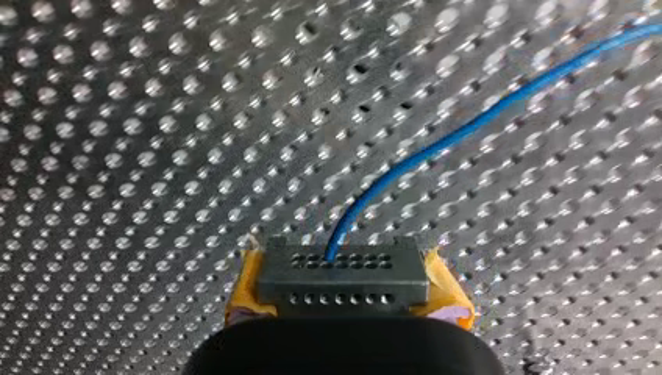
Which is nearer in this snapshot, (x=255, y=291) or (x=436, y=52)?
(x=255, y=291)

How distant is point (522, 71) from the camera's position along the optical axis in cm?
20.4

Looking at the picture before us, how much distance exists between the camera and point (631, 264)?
0.257m

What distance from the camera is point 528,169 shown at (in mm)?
232

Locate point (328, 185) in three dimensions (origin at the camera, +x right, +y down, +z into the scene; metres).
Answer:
(-0.002, -0.008, 0.252)

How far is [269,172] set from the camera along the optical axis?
25.2 cm

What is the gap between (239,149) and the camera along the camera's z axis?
0.807 ft

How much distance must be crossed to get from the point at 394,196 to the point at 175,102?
0.122 meters

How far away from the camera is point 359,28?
7.97 inches

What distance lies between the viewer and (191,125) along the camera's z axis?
0.241m

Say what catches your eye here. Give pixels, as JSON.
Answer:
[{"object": "blue cable", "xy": [469, 127]}]

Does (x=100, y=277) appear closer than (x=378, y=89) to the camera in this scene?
No

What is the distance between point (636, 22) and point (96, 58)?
237 millimetres

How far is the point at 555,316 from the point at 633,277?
0.162 ft

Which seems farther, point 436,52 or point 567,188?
point 567,188

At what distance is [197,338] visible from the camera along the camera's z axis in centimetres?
34.7

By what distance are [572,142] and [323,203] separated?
0.127 m

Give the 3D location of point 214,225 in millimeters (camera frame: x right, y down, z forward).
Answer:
(-70, 15, 280)
